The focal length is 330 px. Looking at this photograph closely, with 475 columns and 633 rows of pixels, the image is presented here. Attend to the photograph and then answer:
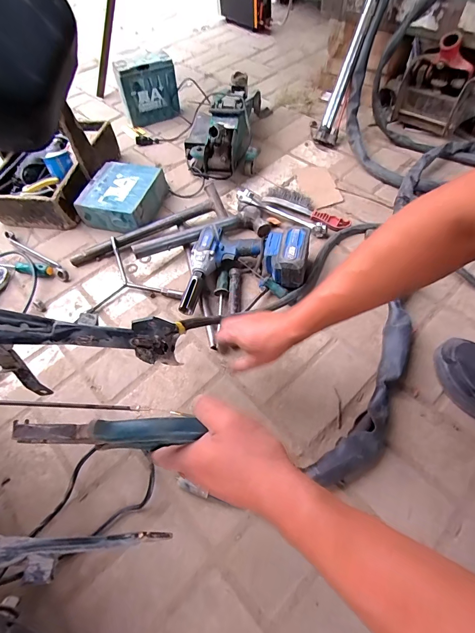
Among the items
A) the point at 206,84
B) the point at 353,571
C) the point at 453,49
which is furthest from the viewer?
the point at 206,84

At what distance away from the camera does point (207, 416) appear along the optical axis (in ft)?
0.902

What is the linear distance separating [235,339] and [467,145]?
3.036ft

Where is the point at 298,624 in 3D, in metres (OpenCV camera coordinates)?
(0.076, 0.383, 0.414)

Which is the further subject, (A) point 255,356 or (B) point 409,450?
(B) point 409,450

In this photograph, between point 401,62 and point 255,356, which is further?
point 401,62

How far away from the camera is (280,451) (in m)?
0.256

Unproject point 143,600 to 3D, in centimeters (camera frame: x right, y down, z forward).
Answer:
(-12.4, 37.6, 44.1)

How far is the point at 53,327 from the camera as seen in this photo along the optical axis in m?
0.369

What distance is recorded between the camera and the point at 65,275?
753 millimetres

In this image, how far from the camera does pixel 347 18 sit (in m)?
1.000

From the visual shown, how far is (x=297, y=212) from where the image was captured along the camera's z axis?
2.709ft

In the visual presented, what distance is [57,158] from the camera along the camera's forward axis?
824mm

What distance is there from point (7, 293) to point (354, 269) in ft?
2.463

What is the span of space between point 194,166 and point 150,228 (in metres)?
0.264

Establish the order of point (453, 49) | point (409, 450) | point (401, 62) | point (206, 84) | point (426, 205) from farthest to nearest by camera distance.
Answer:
point (206, 84)
point (401, 62)
point (453, 49)
point (409, 450)
point (426, 205)

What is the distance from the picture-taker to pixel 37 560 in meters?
0.264

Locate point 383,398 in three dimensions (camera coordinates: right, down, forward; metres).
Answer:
(0.233, 0.131, 0.532)

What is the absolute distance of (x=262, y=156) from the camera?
1.008 meters

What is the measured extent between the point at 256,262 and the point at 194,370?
27.7 centimetres

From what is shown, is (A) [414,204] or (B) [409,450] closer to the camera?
(A) [414,204]

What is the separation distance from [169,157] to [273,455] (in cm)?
99.3

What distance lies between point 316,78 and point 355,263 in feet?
3.854
